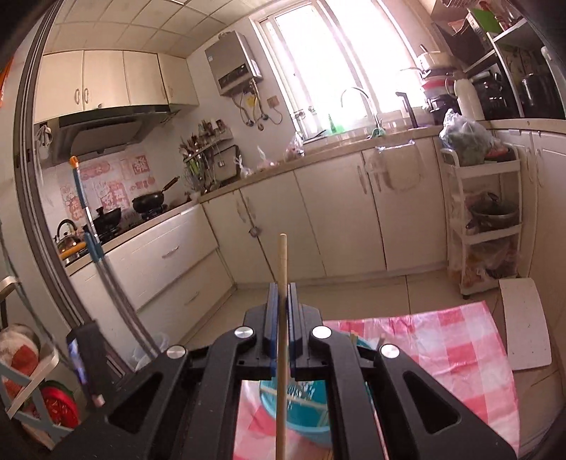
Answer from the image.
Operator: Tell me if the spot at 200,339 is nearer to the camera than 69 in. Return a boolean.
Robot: True
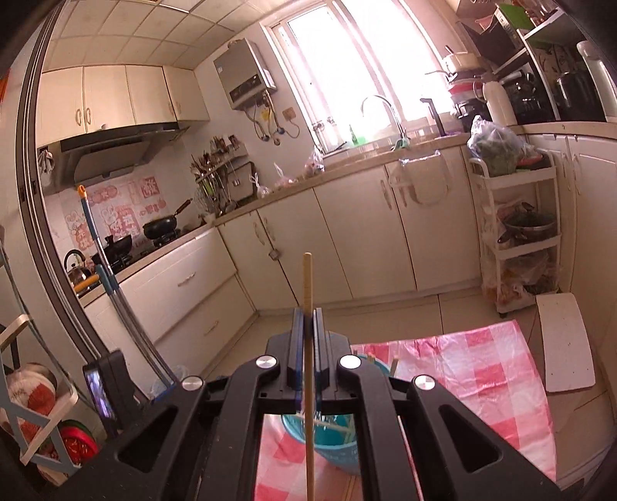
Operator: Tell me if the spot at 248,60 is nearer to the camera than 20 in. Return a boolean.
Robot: False
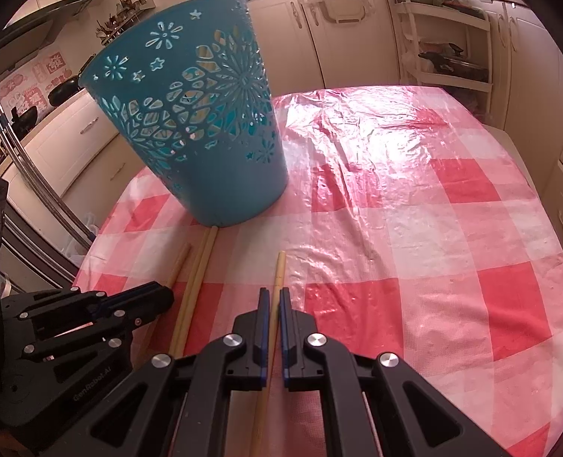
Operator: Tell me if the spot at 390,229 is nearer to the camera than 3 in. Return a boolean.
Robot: False
